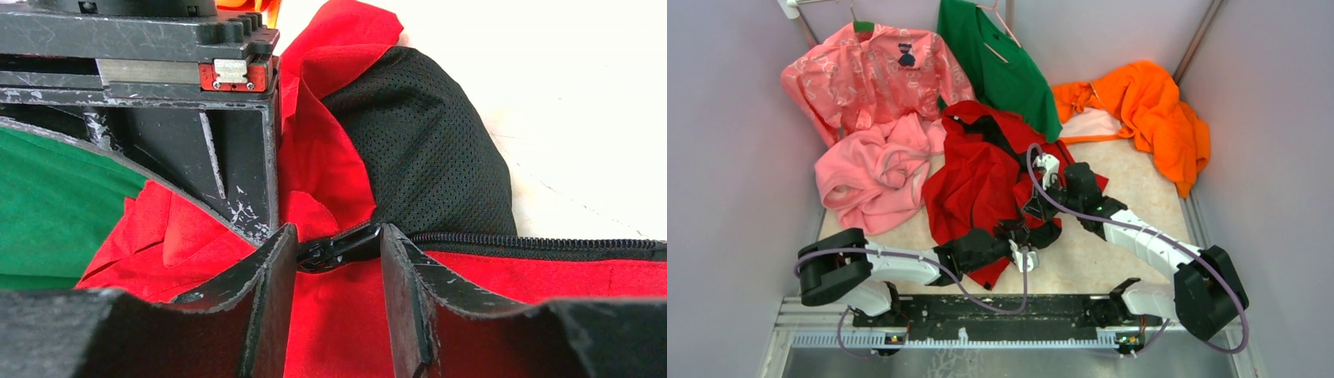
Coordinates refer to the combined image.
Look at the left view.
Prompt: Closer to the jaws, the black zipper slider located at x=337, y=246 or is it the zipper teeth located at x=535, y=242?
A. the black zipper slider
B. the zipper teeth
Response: A. the black zipper slider

